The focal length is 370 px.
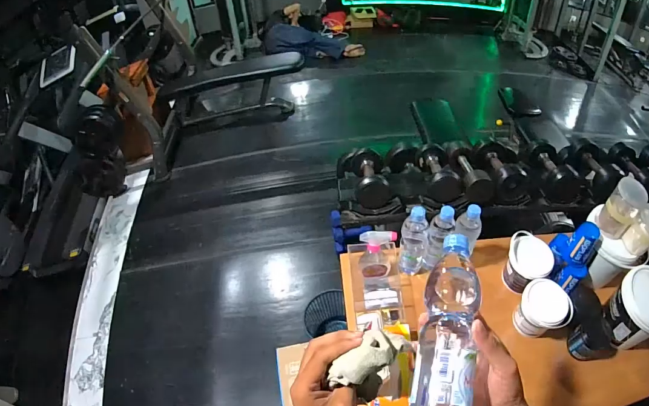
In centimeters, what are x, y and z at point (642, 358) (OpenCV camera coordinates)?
(93.3, 40.4, 72.1)

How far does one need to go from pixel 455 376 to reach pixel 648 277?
80.1cm

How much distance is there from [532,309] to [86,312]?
2.41 meters

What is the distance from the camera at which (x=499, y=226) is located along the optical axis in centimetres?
178.8

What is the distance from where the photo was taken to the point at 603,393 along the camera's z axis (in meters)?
0.70

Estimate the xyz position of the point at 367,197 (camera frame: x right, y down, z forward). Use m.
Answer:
(0.121, -0.018, 1.061)

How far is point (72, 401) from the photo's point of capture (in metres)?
1.53

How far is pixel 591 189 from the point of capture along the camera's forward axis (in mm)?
1065

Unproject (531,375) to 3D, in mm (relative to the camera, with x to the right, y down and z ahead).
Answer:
(531, 427, 770)

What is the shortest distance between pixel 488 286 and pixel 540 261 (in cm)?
19.5

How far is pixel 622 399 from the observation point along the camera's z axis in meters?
0.68

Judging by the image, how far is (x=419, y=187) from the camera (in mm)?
1105

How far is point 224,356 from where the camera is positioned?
1715mm

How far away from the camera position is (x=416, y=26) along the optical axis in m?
3.69

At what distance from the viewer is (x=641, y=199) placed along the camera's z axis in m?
0.68
